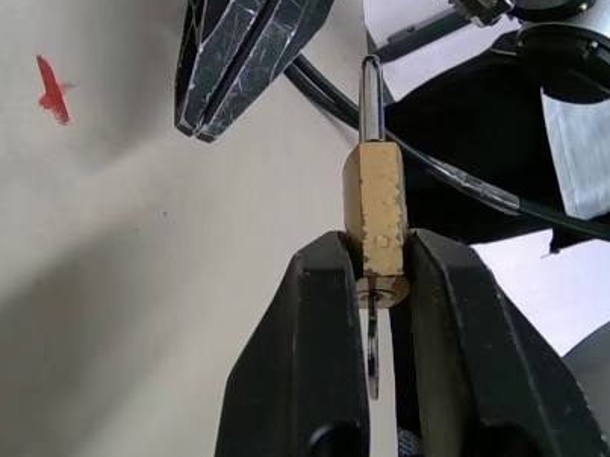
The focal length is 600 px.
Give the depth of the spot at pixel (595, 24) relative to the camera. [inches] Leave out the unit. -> 10.6
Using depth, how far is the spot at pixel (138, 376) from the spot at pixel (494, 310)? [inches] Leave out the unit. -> 3.2
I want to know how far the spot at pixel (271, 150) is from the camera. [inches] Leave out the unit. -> 8.2
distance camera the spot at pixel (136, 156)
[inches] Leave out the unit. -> 5.8
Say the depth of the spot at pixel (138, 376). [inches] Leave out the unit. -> 5.0
